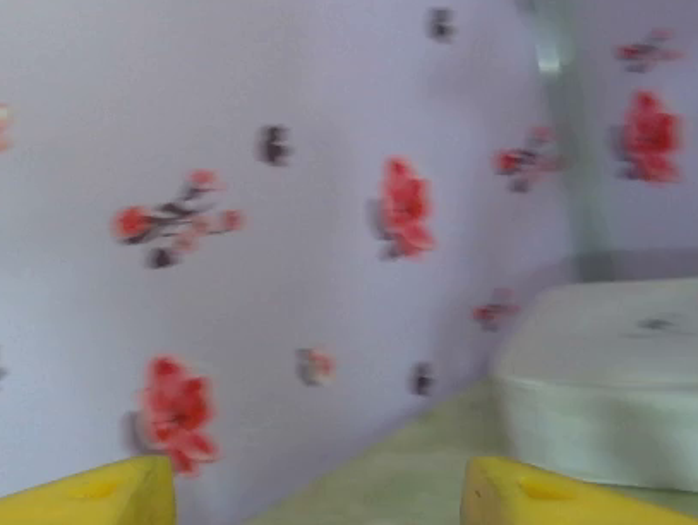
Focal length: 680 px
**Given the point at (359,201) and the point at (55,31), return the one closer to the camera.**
The point at (55,31).

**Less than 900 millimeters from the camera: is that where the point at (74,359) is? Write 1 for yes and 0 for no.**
1

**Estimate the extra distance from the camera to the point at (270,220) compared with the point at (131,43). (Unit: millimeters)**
88 millimeters.

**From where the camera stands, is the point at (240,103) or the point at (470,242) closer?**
The point at (240,103).

